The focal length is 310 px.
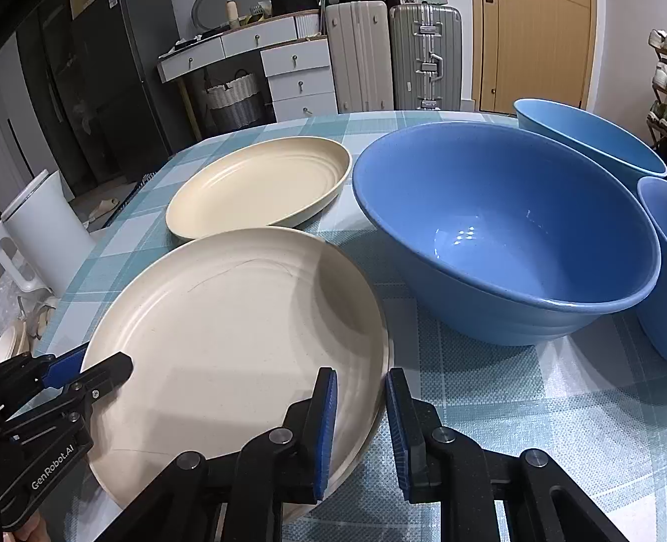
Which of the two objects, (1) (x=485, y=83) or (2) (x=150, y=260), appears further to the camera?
(1) (x=485, y=83)

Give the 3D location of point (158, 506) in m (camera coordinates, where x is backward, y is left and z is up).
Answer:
(-0.047, 0.044, -0.053)

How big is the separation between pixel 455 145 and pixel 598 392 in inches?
7.32

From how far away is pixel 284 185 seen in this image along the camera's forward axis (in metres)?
0.312

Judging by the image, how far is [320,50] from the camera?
4.069ft

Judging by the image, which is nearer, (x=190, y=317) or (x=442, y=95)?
(x=190, y=317)

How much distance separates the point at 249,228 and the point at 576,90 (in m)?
2.550

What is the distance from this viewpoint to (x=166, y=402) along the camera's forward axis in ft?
0.503

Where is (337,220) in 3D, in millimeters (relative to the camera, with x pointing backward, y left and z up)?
(-261, -3, 44)

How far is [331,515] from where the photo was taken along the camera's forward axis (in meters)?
0.108

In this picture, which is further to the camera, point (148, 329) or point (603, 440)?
point (148, 329)

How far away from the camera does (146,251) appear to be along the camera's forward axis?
0.949 feet

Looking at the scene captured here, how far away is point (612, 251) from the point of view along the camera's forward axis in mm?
120

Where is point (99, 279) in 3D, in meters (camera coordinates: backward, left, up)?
(-0.277, 0.272, -0.001)

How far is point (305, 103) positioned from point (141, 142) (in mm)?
1124

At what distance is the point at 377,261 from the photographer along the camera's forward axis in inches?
8.58

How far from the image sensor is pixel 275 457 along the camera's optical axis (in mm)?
66

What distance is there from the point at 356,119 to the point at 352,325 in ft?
1.319

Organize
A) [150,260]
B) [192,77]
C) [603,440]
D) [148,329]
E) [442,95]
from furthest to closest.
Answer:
[192,77] > [442,95] > [150,260] > [148,329] > [603,440]

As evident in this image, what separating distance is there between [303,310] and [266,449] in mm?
114

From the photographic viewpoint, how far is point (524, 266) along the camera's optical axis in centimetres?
18.0

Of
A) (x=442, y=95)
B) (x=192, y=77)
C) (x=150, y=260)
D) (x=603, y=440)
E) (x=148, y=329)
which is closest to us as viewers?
(x=603, y=440)

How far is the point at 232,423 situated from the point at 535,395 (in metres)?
0.165
